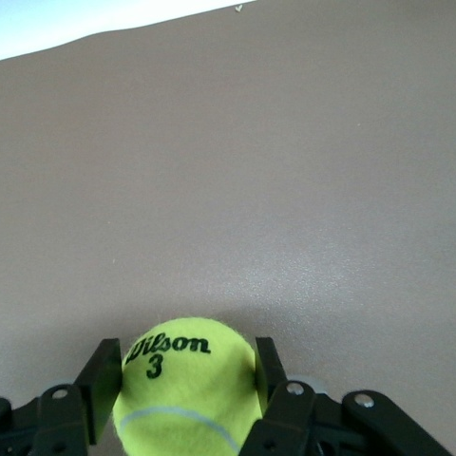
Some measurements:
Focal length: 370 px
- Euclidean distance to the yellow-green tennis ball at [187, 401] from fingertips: 3 centimeters
